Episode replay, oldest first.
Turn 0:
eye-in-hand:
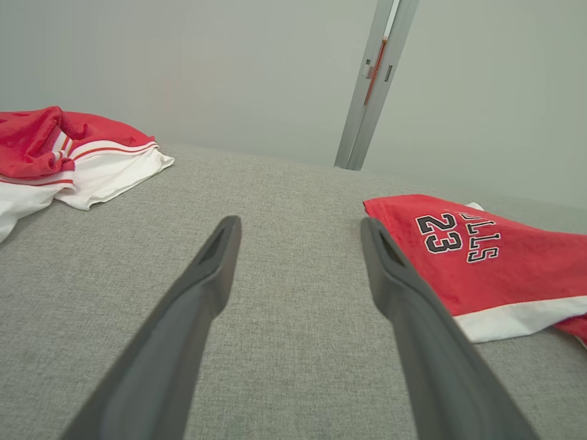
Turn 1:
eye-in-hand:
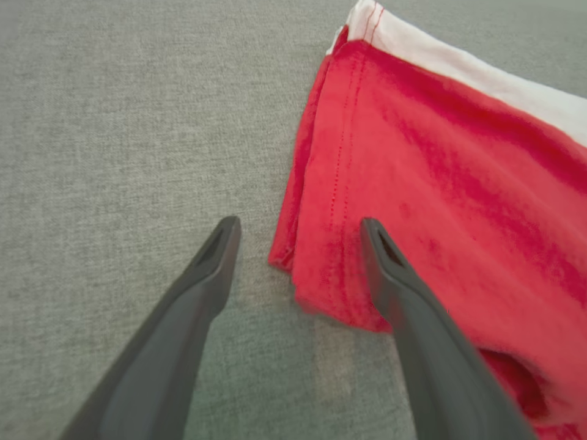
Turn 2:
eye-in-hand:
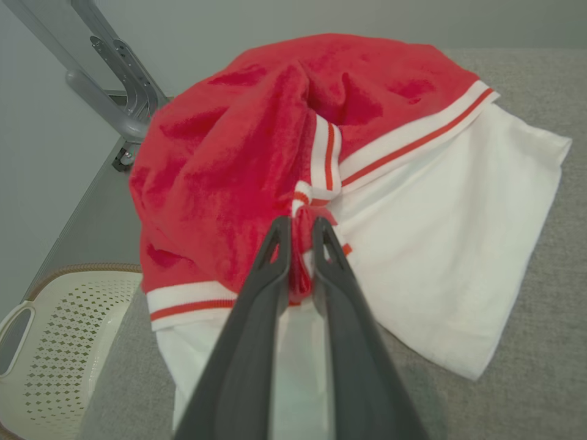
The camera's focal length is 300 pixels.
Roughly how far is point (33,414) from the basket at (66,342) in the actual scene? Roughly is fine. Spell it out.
One hundred twelve millimetres.
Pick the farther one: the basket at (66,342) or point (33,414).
The basket at (66,342).
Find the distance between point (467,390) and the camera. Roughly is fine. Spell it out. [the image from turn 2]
One hundred thirteen millimetres.
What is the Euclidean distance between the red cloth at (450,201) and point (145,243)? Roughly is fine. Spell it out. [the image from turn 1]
One hundred twenty-nine millimetres.
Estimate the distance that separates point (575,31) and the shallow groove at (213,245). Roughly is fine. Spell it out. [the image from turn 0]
Nine hundred eighteen millimetres.
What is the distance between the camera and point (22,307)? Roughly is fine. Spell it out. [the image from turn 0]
One hundred eighty-nine millimetres.
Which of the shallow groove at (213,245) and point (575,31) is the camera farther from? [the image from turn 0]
Point (575,31).
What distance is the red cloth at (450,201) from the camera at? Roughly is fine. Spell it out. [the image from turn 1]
One hundred thirty-five millimetres.
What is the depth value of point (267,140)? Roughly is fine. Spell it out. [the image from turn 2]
One hundred forty-two millimetres.
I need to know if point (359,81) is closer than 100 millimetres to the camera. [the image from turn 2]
No.
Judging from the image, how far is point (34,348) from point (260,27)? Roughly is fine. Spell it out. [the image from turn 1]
One hundred eighty-one millimetres.
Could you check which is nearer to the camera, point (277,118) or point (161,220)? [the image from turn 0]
Point (161,220).
